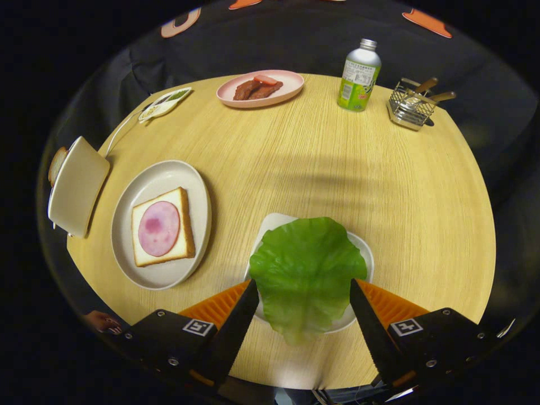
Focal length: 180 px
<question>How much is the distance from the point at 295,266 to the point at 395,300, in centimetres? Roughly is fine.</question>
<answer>11 cm</answer>
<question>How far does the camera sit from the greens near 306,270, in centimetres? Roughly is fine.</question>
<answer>17 cm</answer>
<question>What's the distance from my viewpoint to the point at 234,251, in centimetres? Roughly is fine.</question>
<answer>21 cm</answer>
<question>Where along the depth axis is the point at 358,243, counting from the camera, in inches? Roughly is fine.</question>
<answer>7 in</answer>
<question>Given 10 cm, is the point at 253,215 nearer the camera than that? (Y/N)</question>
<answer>N</answer>
